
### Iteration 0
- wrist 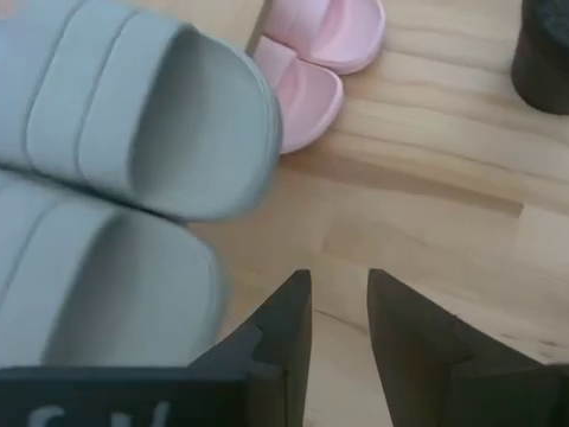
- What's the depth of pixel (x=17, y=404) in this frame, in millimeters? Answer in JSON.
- {"result_mm": 36}

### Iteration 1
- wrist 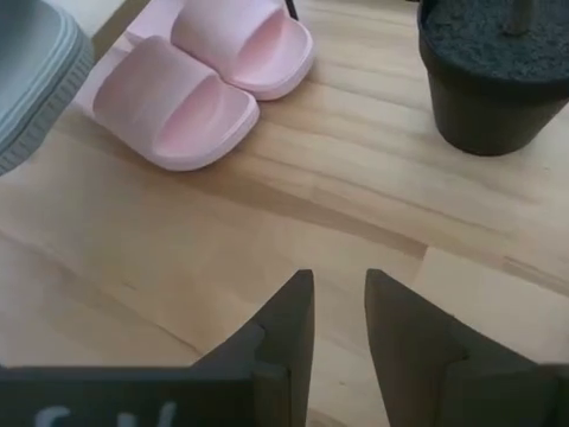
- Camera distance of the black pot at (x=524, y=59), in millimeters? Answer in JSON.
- {"result_mm": 224}
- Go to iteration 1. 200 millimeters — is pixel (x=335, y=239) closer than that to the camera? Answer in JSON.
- {"result": false}
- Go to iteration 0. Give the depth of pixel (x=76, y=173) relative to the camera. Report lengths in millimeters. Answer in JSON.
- {"result_mm": 172}
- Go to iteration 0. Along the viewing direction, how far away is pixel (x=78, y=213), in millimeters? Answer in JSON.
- {"result_mm": 168}
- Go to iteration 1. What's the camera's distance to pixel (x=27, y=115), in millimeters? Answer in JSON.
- {"result_mm": 170}
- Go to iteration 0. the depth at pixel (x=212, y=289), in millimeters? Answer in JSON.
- {"result_mm": 176}
